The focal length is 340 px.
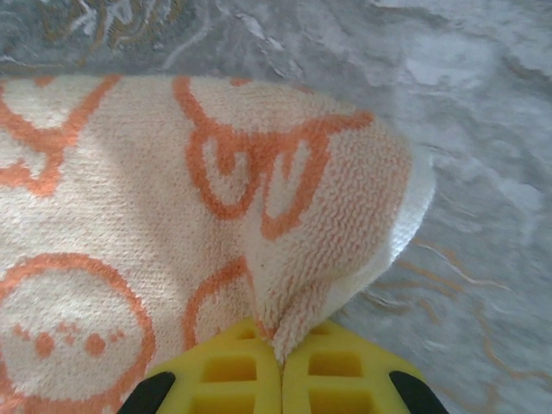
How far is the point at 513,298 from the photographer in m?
0.094

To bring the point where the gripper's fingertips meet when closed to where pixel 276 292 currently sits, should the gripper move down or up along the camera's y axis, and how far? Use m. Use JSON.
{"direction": "up", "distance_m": 0.017}

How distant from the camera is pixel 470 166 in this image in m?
0.094

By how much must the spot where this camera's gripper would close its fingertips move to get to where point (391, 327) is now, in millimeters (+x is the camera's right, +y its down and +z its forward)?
(32, 0, 5)

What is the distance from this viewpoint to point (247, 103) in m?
0.085

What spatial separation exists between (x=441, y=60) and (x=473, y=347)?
82mm

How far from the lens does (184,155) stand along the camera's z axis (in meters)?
0.088

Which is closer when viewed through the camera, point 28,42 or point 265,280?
point 265,280

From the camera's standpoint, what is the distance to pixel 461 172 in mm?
94

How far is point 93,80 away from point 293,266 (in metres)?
0.072

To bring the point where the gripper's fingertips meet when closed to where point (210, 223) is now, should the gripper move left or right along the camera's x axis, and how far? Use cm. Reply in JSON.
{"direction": "left", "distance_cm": 1.9}

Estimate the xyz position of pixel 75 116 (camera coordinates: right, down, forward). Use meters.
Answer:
(-0.053, -0.024, 0.087)

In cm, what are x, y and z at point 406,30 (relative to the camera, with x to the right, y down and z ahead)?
(3.6, -5.0, 9.3)

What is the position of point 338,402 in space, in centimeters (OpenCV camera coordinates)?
(1.1, 3.5, 5.9)

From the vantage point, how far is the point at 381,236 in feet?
0.242

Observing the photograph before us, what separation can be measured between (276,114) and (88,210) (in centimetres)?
5.6

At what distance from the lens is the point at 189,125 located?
88mm

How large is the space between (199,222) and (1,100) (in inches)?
2.39

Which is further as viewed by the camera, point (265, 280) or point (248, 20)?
point (248, 20)

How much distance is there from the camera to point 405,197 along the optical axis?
0.245 feet

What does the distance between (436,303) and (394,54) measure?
2.83 inches

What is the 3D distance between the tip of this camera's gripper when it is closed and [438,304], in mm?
46

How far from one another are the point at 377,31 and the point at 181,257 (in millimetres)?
83

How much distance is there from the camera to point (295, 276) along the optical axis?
2.87 inches
